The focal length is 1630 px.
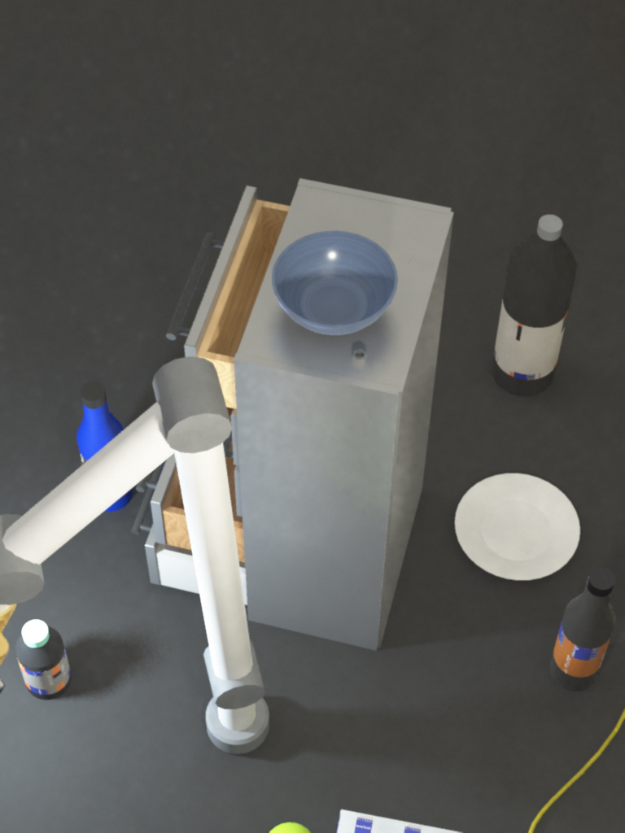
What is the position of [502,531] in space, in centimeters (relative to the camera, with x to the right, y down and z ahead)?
(25.0, 15.1, 214.2)

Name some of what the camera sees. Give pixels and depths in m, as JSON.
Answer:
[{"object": "bottle", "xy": [43, 660], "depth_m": 1.929}, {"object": "plate", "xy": [517, 526], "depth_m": 2.146}]

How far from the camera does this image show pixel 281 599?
200.0 centimetres

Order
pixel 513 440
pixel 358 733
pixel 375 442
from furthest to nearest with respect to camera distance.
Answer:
pixel 513 440
pixel 358 733
pixel 375 442

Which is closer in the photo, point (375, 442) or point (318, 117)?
point (375, 442)

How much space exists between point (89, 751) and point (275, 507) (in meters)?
0.403

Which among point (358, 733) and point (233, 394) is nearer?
point (233, 394)

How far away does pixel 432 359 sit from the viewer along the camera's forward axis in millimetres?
1885

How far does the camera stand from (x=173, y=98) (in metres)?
2.607

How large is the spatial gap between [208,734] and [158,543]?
0.242 meters

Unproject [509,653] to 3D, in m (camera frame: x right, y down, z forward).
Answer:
(0.247, 0.298, 2.044)

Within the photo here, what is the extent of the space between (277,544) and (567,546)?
43.5 cm

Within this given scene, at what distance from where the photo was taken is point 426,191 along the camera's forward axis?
98.22 inches

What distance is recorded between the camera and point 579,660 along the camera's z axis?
6.386ft

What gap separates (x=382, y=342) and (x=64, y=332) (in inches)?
32.25

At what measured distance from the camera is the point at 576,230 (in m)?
2.451

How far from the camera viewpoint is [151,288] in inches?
93.75

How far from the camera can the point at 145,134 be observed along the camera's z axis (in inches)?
100.82
